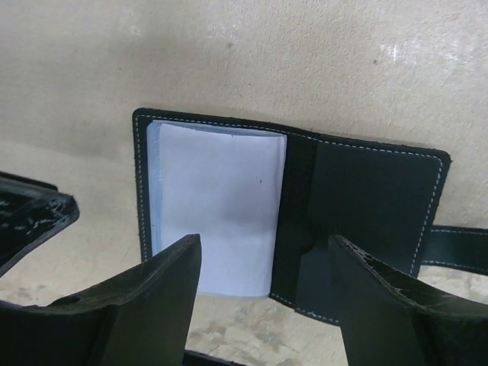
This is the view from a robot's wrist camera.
[request] whats the distance to the card holder at x=361, y=186 from the gripper fingers
Use a full sentence.
[reply] The card holder at x=361, y=186 is located 5.4 cm from the end effector's fingertips.
